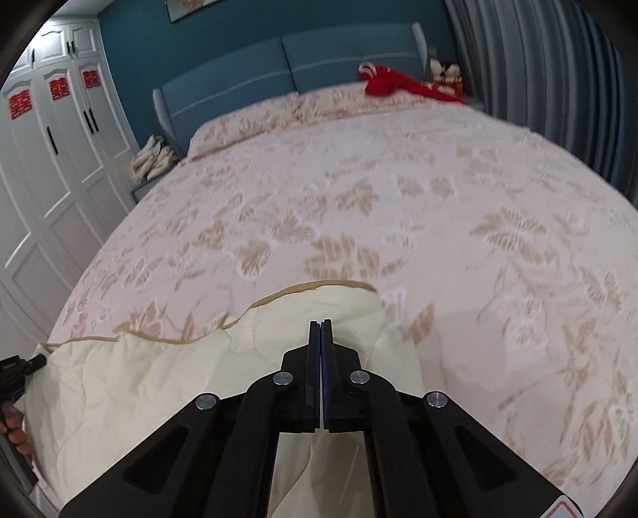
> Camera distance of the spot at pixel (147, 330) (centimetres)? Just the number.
31.1
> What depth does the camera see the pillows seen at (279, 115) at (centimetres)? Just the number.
110.8
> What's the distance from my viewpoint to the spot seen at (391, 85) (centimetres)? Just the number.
102.3
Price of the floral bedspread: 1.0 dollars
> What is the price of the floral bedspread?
1.0 dollars
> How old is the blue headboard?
I can't tell its age from the photo.
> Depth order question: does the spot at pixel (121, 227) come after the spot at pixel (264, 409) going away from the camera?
yes
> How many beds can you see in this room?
There is one bed.
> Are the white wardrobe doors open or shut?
The wardrobe doors are shut.
